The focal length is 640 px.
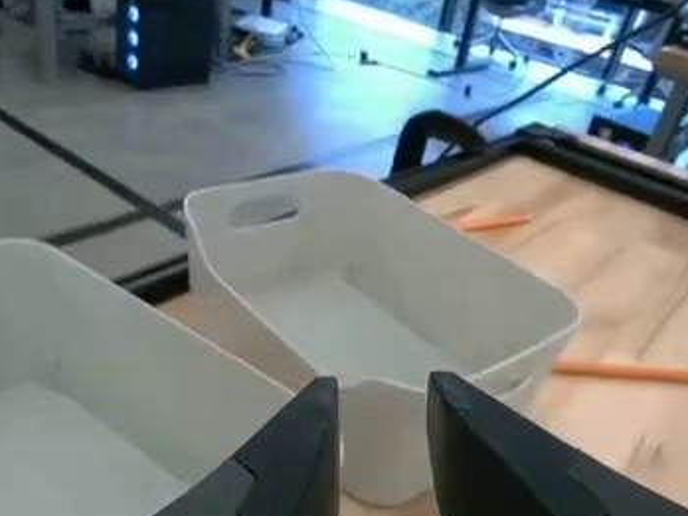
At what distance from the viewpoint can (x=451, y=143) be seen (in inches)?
28.23

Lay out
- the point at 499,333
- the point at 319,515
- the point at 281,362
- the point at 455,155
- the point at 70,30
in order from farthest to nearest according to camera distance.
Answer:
the point at 70,30 > the point at 455,155 > the point at 499,333 > the point at 281,362 > the point at 319,515

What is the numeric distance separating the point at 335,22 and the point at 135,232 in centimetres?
334.6

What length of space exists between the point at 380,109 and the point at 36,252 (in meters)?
3.382

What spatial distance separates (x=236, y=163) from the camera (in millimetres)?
2659

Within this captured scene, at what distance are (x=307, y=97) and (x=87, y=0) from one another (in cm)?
122.0

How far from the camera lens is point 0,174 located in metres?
2.209

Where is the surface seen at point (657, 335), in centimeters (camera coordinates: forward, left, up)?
(47.8, -23.1, -5.7)

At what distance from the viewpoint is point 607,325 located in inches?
18.88

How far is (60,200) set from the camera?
2131mm

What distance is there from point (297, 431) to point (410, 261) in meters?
0.344

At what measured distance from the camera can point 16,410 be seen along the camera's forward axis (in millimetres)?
303

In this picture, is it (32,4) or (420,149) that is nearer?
(420,149)

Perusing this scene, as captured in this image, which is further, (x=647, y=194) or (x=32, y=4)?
(x=32, y=4)

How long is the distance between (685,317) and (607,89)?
11.856 feet

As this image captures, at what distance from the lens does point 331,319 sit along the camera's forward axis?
421 mm

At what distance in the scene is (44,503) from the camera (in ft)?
0.863

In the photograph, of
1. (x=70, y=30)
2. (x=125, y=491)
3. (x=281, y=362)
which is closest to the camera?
(x=125, y=491)

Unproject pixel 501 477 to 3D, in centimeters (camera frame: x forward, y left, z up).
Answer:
(7.2, -1.8, -2.5)

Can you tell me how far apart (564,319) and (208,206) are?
20.7 centimetres

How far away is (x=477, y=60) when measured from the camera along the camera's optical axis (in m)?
4.494

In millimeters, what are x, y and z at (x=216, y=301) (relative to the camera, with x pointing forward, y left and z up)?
(344, 69, -24)

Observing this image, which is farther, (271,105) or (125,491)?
(271,105)
